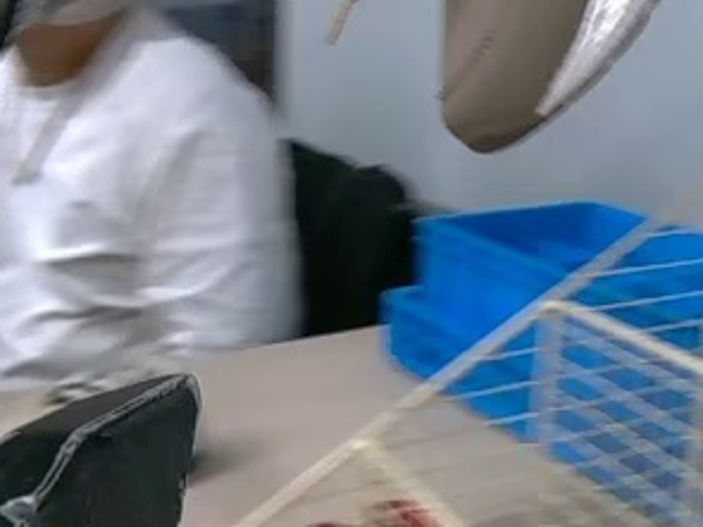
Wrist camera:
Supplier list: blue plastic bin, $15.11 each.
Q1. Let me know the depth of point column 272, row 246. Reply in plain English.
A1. About 90.6 cm from the camera.

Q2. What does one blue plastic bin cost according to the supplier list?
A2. $15.11

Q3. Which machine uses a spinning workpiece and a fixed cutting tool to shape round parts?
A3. A lathe

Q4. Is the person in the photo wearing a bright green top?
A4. No

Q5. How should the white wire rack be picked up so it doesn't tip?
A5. Grip its frame and keep it level

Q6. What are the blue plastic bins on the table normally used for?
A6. Storing and carrying items

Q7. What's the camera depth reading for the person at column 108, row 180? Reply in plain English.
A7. The depth is 92.6 cm.

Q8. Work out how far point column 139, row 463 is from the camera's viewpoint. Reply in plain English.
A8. Maybe 8.6 cm.

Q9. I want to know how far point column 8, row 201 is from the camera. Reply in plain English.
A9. Somewhere near 98.1 cm.

